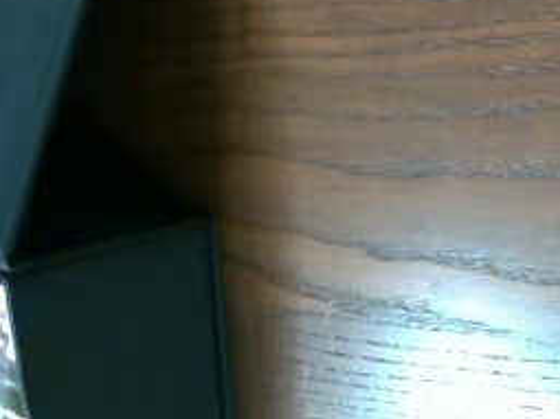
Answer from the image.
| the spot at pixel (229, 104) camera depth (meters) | 0.247 |
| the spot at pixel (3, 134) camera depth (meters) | 0.212 |
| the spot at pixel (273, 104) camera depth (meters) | 0.236 |
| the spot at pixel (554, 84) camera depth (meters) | 0.179 |
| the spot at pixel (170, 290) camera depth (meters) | 0.245 |
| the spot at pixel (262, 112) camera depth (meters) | 0.239 |
